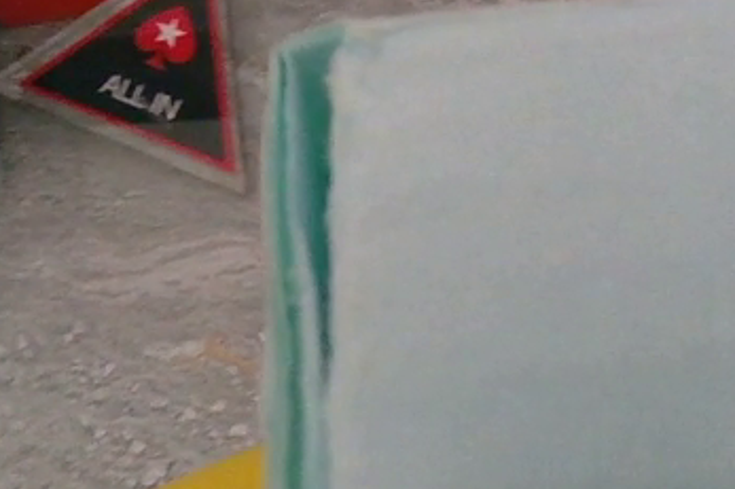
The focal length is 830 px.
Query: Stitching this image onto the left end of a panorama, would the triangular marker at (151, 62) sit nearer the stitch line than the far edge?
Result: No.
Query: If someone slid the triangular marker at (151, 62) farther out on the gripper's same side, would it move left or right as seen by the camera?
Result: Left.
